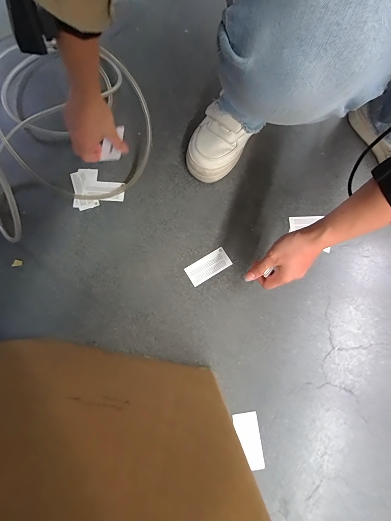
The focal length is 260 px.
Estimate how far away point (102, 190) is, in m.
0.510
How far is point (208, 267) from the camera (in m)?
0.483
